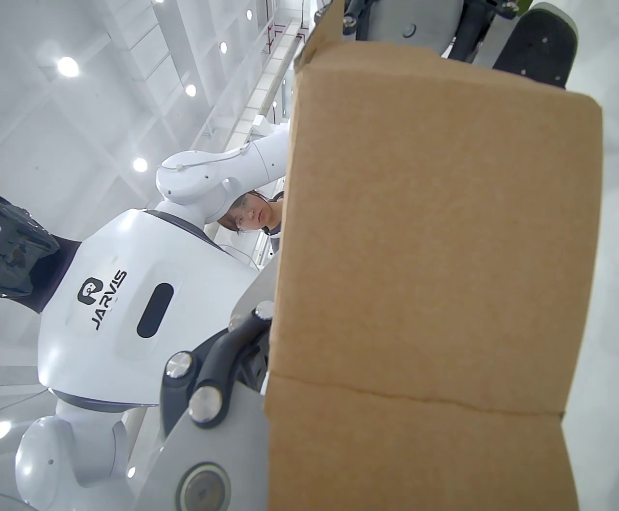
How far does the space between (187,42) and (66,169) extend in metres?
2.91

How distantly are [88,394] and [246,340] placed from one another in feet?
1.14

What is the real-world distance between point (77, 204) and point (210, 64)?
12.225 feet

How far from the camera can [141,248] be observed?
308mm

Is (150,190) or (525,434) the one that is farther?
(150,190)

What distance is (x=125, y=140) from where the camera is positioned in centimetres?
372.9

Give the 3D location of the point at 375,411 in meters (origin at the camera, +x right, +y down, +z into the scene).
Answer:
(0.017, 0.037, 0.049)

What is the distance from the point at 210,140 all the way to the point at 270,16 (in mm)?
3806

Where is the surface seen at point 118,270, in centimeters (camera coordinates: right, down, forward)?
(-22.8, 3.3, 28.2)

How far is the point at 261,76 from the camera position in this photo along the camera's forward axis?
5.90 meters

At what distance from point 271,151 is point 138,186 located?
4.56 meters

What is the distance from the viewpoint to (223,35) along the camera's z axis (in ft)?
15.19

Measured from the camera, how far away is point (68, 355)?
25.4cm

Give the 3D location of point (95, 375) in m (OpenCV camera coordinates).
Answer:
(-0.244, 0.156, 0.258)

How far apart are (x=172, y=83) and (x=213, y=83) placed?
1048 millimetres

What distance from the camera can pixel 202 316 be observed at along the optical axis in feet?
1.03

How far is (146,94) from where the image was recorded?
370.3 centimetres

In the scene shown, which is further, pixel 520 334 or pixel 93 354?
pixel 93 354

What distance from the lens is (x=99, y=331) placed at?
257mm

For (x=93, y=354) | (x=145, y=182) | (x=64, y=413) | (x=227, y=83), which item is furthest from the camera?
(x=227, y=83)

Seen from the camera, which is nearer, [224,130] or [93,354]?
[93,354]

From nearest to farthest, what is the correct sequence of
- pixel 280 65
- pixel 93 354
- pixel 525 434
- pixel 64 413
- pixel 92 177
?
1. pixel 525 434
2. pixel 93 354
3. pixel 64 413
4. pixel 92 177
5. pixel 280 65

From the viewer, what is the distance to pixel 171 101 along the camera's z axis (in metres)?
4.10
